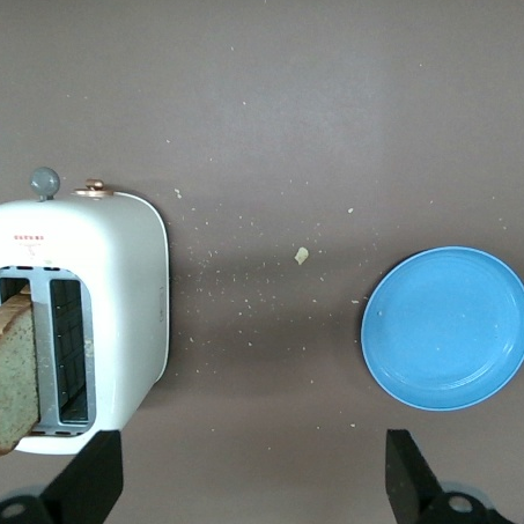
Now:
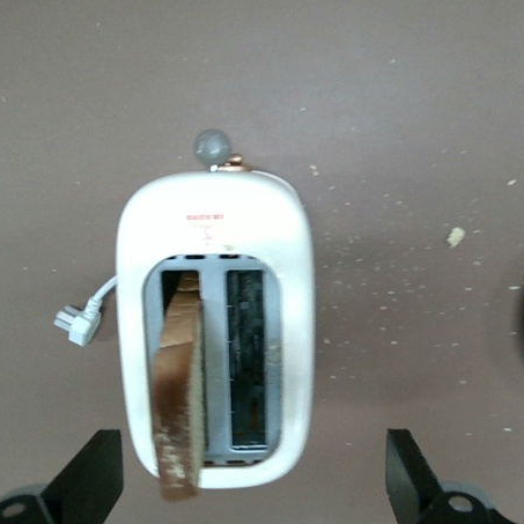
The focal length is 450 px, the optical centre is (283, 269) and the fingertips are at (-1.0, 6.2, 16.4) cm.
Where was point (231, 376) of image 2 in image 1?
[62, 363]
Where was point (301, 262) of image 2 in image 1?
[109, 275]
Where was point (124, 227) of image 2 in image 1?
out of view
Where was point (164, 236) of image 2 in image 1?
out of view
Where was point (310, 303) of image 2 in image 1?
[122, 308]
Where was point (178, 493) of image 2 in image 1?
out of view
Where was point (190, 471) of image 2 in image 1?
out of view
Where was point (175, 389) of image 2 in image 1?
out of view
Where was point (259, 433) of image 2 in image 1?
[85, 411]
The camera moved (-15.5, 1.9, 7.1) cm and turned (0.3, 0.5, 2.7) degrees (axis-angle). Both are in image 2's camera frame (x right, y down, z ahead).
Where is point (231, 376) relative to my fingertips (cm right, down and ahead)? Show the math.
Same point in image 1: (62, 363)
Lens distortion: small
Without the rotation = (62, 363) rotated by (-0.3, -0.5, -2.7) degrees = (62, 376)
Parallax in x = 62 - 231 = -169 px
Pixels from centre = 62 - 283 = -221 px
Depth = (focal length * move right - pixels from centre * move ahead) / parallax = (450 * (-15.5) - (-221) * 7.1) / (-169) = (-6975 - (-1569.1)) / (-169) = -5405.9 / (-169) = 32.0 cm
Right of the camera = (x - centre x) * depth / focal length = (231 - 283) * 32.0 / 450 = -3.7 cm
Down from the camera = (y - centre y) * depth / focal length = (376 - 269) * 32.0 / 450 = 7.6 cm
From the fingertips = (right, down, depth) - fingertips = (-3.7, 7.6, 32.0) - (-1.0, 6.2, 16.4) = (-2.7, 1.4, 15.6) cm
Is that point where the fingertips would close? no
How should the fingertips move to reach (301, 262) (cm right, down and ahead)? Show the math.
Same point in image 1: (109, 275)
Lens distortion: small
Without the rotation = (109, 275) rotated by (-0.3, -0.5, -2.7) degrees = (105, 286)
Parallax in x = 105 - 301 = -196 px
Pixels from centre = 105 - 283 = -178 px
Depth = (focal length * move right - pixels from centre * move ahead) / parallax = (450 * (-15.5) - (-178) * 7.1) / (-196) = (-6975 - (-1263.8)) / (-196) = -5711.2 / (-196) = 29.1 cm
Right of the camera = (x - centre x) * depth / focal length = (301 - 283) * 29.1 / 450 = 1.2 cm
Down from the camera = (y - centre y) * depth / focal length = (262 - 269) * 29.1 / 450 = -0.5 cm
From the fingertips = (right, down, depth) - fingertips = (1.2, -0.5, 29.1) - (-1.0, 6.2, 16.4) = (2.2, -6.7, 12.7) cm
Is that point where the fingertips would close? no
